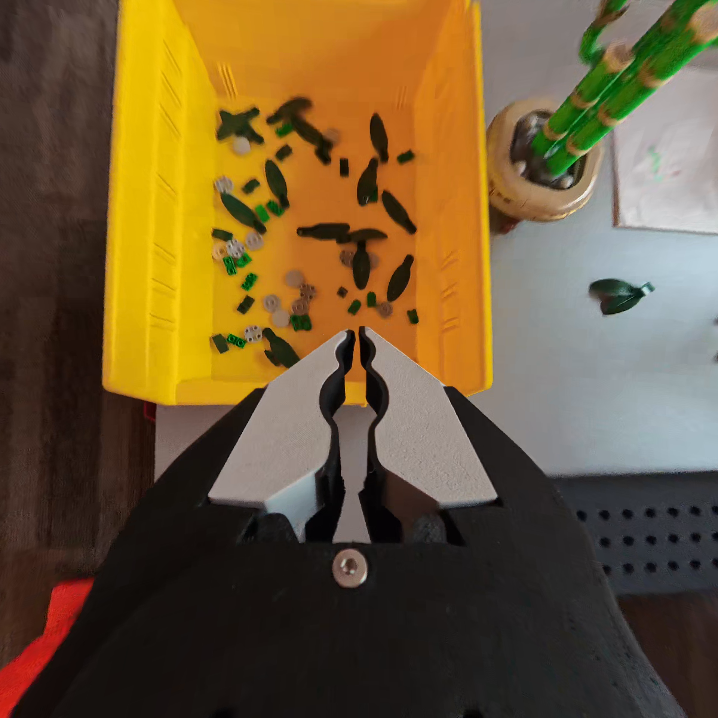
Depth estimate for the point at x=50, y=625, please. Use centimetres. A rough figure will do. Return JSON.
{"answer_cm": 83}

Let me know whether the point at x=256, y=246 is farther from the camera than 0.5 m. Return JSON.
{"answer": false}

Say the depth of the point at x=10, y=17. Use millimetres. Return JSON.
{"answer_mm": 964}

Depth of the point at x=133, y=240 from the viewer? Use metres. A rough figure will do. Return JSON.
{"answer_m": 0.18}

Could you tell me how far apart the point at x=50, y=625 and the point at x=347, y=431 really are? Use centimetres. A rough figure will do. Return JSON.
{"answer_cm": 121}

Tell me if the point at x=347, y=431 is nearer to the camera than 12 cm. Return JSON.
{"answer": false}

